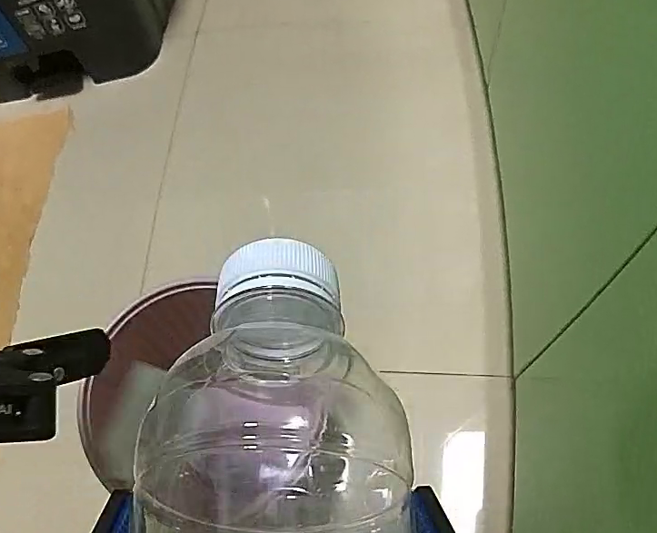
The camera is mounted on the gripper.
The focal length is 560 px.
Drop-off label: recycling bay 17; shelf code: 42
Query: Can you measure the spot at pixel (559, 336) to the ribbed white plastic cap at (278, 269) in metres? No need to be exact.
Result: 0.36
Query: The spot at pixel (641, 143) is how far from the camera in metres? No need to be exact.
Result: 0.27
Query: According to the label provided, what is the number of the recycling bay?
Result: Bay 17
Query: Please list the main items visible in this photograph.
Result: Plastic bottle, round bin, black device, gripper parts, tiled floor
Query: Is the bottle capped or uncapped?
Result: The bottle is capped.
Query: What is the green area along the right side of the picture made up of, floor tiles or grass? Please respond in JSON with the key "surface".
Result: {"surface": "floor tiles"}
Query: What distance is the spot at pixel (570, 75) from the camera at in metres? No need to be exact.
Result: 0.39
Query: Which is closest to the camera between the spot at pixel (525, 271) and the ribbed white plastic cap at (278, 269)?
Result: ribbed white plastic cap at (278, 269)
